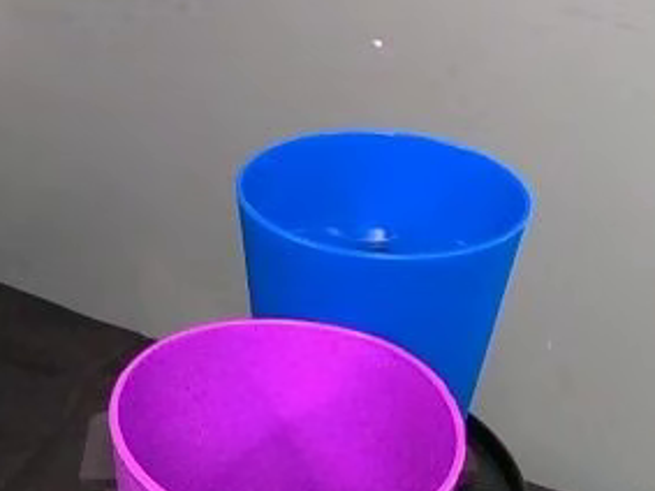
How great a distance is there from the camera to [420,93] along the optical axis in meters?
0.627

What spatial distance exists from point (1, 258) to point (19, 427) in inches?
23.96

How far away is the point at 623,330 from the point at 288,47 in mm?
302

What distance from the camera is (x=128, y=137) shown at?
763 millimetres

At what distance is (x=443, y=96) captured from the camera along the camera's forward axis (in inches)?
24.43

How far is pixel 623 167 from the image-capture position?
23.44 inches

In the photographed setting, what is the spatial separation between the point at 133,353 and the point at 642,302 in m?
0.374

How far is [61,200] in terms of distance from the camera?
0.845 m

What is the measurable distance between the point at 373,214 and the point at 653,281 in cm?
41.4

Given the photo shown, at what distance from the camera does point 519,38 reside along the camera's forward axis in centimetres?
57.8

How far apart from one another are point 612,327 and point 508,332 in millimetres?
75

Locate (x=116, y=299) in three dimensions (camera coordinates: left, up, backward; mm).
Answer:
(208, -54, -891)

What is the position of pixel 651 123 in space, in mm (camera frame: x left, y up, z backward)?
(-194, 75, -574)

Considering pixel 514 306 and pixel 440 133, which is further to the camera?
pixel 514 306

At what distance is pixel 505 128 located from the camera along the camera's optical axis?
61.5 centimetres

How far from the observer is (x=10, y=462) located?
36.2 centimetres

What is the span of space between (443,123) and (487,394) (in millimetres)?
232

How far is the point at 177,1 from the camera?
2.190 ft

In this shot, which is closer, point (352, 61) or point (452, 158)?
point (452, 158)

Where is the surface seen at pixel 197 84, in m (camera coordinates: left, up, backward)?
(0.101, 0.126, -0.701)

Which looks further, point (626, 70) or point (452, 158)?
point (626, 70)

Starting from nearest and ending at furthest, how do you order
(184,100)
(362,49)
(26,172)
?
(362,49), (184,100), (26,172)

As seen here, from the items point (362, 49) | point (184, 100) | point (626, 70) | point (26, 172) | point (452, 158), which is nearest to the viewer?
point (452, 158)
